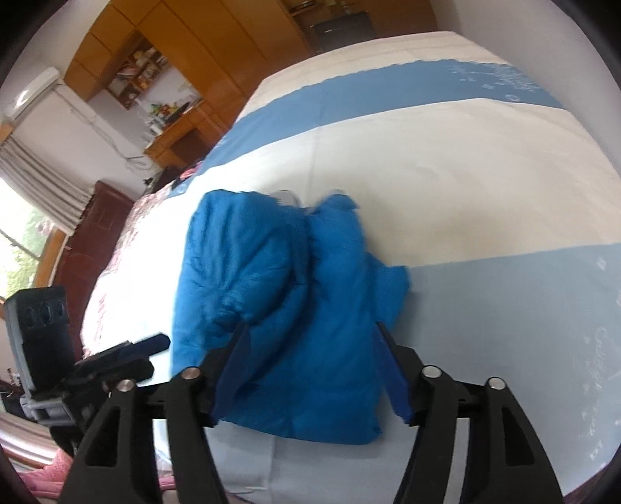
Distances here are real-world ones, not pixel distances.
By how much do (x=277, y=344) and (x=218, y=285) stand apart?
0.080 meters

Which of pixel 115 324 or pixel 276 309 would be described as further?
pixel 115 324

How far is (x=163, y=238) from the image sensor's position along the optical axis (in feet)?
1.828

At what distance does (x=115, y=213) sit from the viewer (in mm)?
1814

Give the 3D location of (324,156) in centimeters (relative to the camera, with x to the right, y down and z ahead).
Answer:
(2.5, -18.8, 39.6)

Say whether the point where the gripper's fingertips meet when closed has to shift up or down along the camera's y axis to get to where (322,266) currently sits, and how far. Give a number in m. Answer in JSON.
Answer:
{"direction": "up", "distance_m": 0.033}

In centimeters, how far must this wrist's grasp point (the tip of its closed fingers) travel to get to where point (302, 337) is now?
9.8

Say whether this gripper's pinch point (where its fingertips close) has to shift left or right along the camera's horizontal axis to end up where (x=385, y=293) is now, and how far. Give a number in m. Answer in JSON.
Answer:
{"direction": "right", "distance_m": 0.068}

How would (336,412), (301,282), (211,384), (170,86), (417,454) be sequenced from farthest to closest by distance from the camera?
(170,86)
(301,282)
(336,412)
(211,384)
(417,454)

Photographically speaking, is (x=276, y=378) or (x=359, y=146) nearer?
(x=276, y=378)

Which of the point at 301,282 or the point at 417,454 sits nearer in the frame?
the point at 417,454

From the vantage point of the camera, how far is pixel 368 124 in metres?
0.390

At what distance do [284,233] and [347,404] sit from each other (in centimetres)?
17.0

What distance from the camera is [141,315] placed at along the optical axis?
0.459 metres

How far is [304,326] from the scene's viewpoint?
22.4 cm

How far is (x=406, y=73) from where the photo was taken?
436mm

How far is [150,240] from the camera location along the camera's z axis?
23.81 inches

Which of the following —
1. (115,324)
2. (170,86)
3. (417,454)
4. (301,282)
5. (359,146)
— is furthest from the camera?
(170,86)

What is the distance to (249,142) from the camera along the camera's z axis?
22.21 inches

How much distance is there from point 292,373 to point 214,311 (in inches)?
3.69

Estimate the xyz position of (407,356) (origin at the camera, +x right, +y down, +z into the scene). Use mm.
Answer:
(40, 38, 87)

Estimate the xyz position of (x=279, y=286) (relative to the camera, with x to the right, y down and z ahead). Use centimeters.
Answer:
(-2.9, 2.1, 21.7)

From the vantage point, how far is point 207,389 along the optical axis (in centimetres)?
7.2

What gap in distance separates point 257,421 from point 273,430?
0.019 meters

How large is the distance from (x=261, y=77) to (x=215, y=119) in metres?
0.660

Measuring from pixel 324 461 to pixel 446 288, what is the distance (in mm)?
220

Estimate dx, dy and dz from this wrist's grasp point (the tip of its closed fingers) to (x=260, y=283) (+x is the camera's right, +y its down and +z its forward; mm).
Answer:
(-46, -18, 81)
